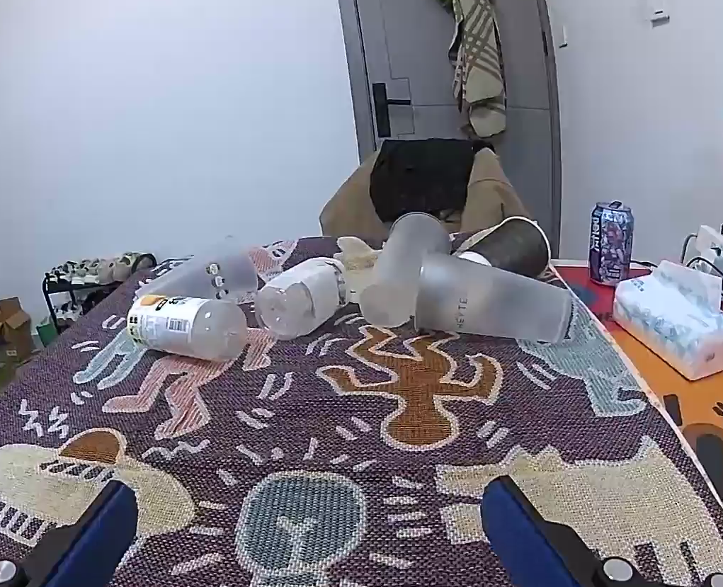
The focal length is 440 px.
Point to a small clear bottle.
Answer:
(301, 299)

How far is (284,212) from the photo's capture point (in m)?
1.913

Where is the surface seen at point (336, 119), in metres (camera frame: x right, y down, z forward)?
(-0.087, -0.746, 1.753)

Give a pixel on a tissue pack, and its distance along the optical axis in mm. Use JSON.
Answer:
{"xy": [676, 320], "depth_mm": 353}

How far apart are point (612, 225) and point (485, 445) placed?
0.402 meters

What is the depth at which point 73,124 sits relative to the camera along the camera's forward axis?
5.654ft

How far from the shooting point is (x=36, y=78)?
1.607 m

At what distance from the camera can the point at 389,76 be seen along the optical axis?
166.9 centimetres

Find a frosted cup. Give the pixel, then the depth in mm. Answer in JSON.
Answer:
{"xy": [492, 302], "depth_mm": 412}

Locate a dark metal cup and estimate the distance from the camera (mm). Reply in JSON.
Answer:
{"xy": [517, 246], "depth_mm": 523}

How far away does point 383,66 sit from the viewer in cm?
165.5

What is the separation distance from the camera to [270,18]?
158.1 centimetres

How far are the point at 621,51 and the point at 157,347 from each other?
4.943ft

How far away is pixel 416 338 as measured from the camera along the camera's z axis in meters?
0.439

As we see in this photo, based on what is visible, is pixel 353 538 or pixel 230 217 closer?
pixel 353 538

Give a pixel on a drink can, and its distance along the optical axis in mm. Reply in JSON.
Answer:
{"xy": [610, 242], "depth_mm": 530}

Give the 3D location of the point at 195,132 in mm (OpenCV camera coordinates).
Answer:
(-716, -751, 1771)

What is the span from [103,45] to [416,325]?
2.120 m

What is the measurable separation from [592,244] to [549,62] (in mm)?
1490

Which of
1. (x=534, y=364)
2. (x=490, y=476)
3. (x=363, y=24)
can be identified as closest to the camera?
(x=490, y=476)

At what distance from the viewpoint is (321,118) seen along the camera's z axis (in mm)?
1754

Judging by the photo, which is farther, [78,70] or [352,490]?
[78,70]

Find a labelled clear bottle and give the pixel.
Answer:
(184, 327)
